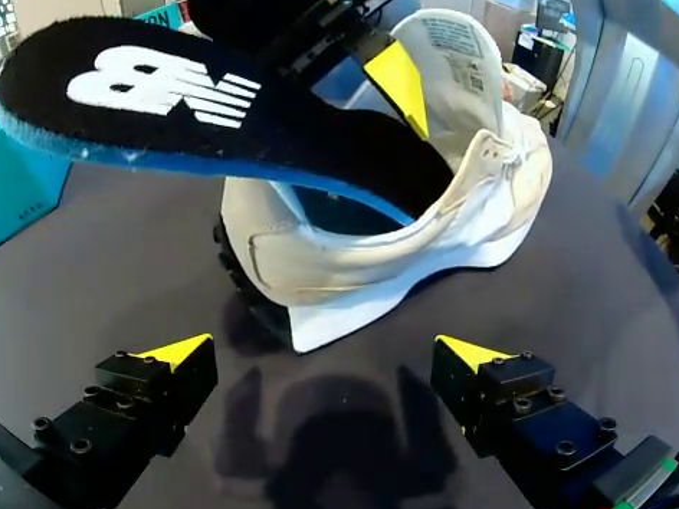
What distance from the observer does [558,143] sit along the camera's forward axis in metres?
0.31

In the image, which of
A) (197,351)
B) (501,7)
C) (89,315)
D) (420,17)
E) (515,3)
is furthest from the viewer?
(501,7)

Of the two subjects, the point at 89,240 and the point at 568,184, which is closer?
the point at 89,240

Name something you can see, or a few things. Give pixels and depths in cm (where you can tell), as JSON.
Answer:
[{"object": "insole", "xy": [199, 112]}, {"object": "shoe", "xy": [442, 233], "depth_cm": 14.7}]

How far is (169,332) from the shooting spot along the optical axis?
18.8 cm

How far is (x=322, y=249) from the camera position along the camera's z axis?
5.17 inches

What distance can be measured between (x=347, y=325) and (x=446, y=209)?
3.60 inches

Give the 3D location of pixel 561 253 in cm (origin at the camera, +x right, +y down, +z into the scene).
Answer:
(19.7, 0.5, 21.8)

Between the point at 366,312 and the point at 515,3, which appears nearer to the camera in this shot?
the point at 366,312

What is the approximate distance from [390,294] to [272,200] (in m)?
0.10

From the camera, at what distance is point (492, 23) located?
1911 mm

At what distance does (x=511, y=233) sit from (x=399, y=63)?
150 mm

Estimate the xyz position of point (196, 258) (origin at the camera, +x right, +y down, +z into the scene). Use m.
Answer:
(-0.114, 0.005, 0.225)

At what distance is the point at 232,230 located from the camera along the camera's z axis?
0.13 metres

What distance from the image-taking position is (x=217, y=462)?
0.460ft

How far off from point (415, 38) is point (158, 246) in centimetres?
24.8

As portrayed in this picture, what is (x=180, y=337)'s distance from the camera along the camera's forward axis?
0.612 ft

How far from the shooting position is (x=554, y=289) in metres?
0.20
